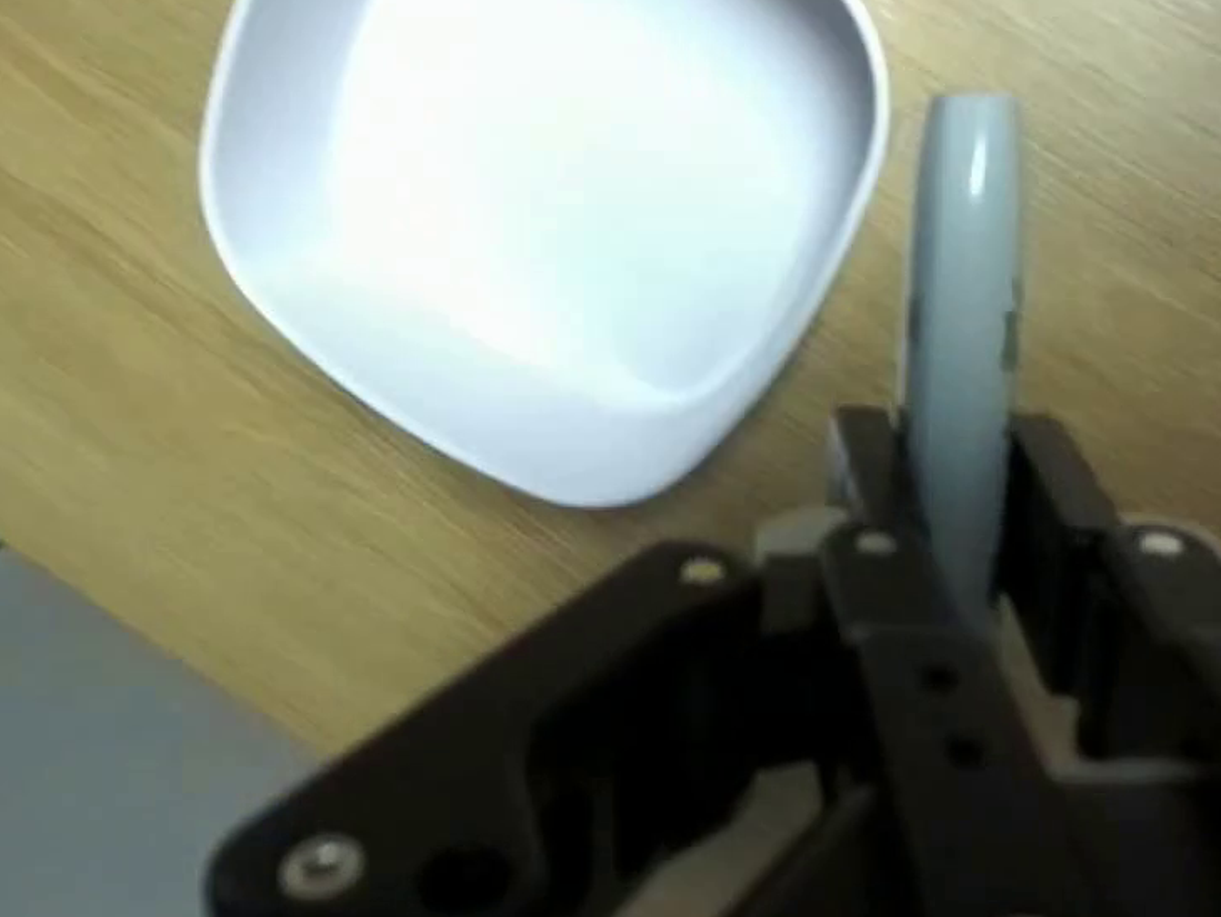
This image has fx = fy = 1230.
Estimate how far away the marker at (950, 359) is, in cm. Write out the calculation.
Actual span ≈ 1.3 cm
Edge pixels: (903, 357), (1013, 363)
Apparent span = √((1013 - 903)² + (363 - 357)²) = 110 px
Depth = focal length · actual span / apparent span = 1230 · 1.3 / 110 = 14.5 cm
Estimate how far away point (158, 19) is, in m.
0.41
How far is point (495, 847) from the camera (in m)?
0.09
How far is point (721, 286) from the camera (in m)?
0.38
